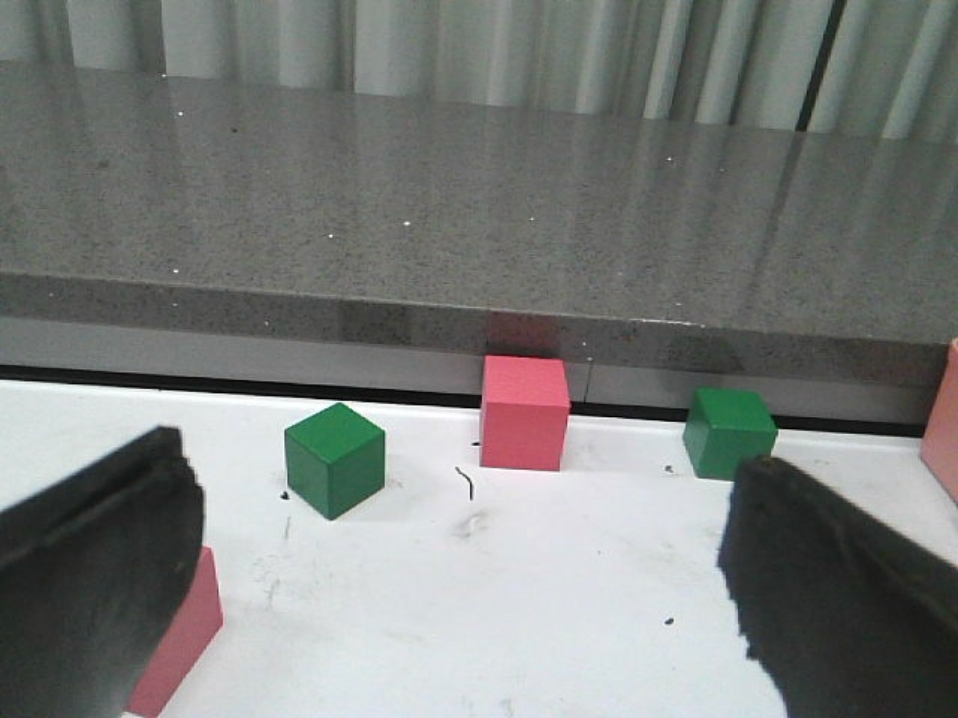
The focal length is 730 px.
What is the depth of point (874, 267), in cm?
67.4
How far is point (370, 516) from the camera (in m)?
0.484
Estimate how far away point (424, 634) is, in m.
0.411
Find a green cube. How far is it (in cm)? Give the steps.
Position in the image: (728, 433)
Opposite edges: (684, 430), (774, 440)
Apparent size = √((774 - 684)² + (440 - 430)²) = 91 px
Physical size ≈ 6.5 cm
Depth = focal length × physical size / apparent size = 730 × 6.5 / 91 = 52.1 cm
